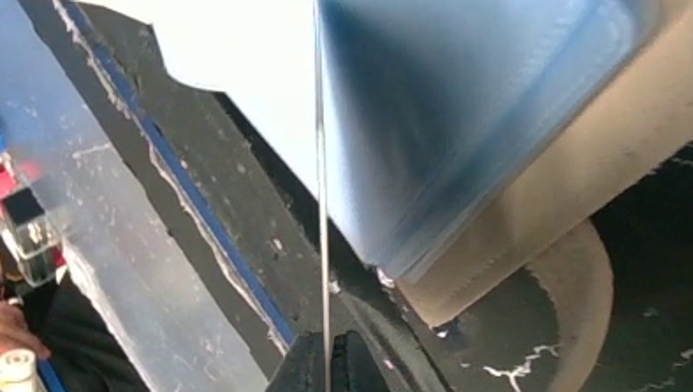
Query: what is the distance from camera to the point at column 90, row 269 minus the distance to the point at column 255, row 120
Report lengths in metres. Answer in JSON.
Result: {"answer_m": 0.456}
Query: How far does the point at column 0, row 78 lie from the point of view of this shot? Report lengths in metres. Answer in JSON.
Result: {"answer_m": 0.499}
Query: What's the as-the-crow-flies distance from the point at column 0, row 78 to the point at column 672, row 85? Report lengths in metres. Answer in JSON.
Result: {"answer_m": 0.490}
